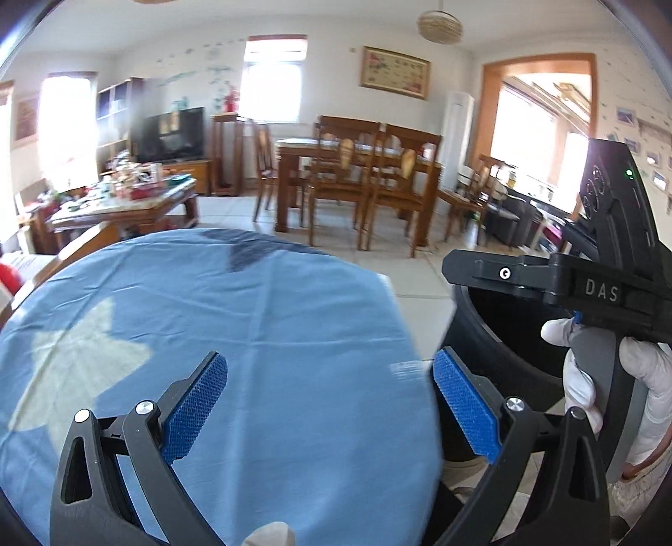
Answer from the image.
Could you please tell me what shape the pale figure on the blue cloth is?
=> A star
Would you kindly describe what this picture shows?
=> A gripper with two blue-padded jaws is held over a large blue cloth in a bright living area, with a dining set, a cluttered low table and a television in the background.
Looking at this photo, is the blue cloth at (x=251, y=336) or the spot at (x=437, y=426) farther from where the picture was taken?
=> the blue cloth at (x=251, y=336)
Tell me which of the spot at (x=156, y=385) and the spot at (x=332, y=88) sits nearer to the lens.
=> the spot at (x=156, y=385)
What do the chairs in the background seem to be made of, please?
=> Wood
